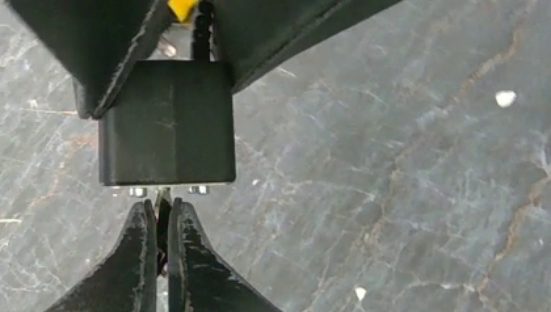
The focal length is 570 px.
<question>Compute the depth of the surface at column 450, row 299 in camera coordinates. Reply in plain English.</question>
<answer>That's 22.5 cm.</answer>
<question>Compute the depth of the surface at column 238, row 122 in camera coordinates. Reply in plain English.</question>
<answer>That's 29.8 cm.</answer>
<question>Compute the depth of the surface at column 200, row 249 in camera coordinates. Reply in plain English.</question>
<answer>That's 10.8 cm.</answer>
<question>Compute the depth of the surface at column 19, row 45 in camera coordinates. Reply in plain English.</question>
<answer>That's 41.7 cm.</answer>
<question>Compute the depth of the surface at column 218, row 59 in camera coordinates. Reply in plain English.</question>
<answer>That's 15.2 cm.</answer>
